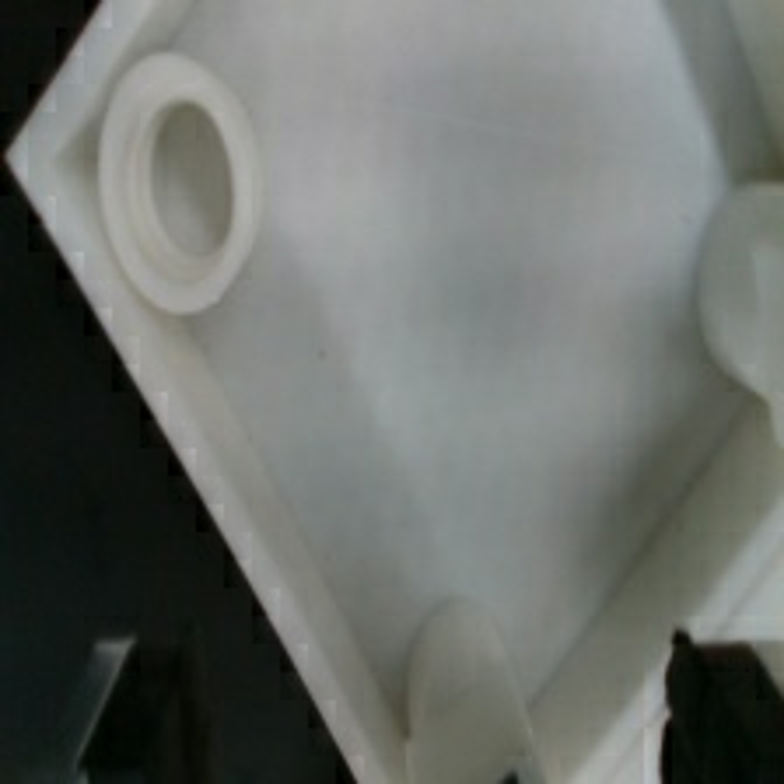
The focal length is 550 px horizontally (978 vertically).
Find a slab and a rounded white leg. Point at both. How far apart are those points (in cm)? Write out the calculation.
Slab: at (421, 351), depth ≈ 16.4 cm
Rounded white leg: at (474, 684), depth ≈ 15.5 cm
Gap in the image plane ≈ 5.5 cm
Depth gap = 16.4 − 15.5 = 0.9 cm
Distance = √(gap in the image plane² + depth gap²) = √(5.5² + 0.9²) = 5.6 cm
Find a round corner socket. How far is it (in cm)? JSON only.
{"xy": [176, 176], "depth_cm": 15.0}
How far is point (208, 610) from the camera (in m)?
0.168
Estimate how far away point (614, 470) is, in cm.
17.5
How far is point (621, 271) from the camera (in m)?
0.167
